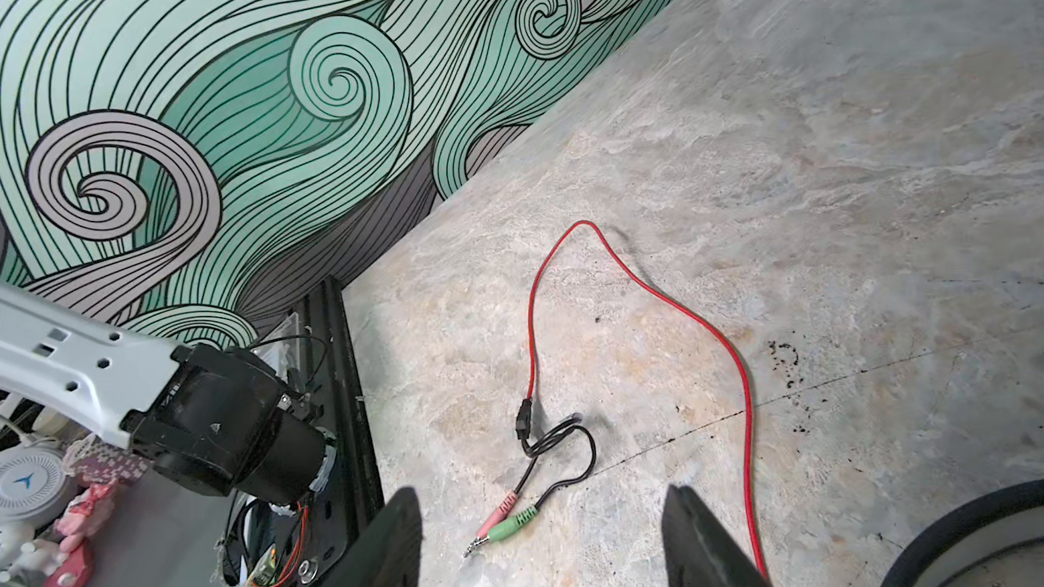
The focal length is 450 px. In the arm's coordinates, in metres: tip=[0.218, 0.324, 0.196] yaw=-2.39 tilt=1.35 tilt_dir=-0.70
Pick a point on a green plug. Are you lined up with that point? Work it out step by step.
Green plug: at (510, 524)
Going straight down, the gripper lands: below the picture
Gap right in the picture ≈ -0.114 m
Gap up in the picture ≈ 0.075 m
Picture right, in the arm's axes = (cos(yaw), sin(yaw)) = (cos(-2.39), sin(-2.39)) = (-0.731, -0.683)
Picture up, in the arm's axes = (-sin(yaw), cos(yaw)) = (0.683, -0.731)
Move = gap right × picture right + gap up × picture up = -0.114 × (-0.731, -0.683) + 0.075 × (0.683, -0.731) = (0.135, 0.023) m
Goal = tip + move = (0.218, 0.324) + (0.135, 0.023) = (0.353, 0.347) m
Length of the move = √(0.135² + 0.023²) = 0.137 m
Lined up (within 0.02 m)? 0.137 ≥ 0.02, so no
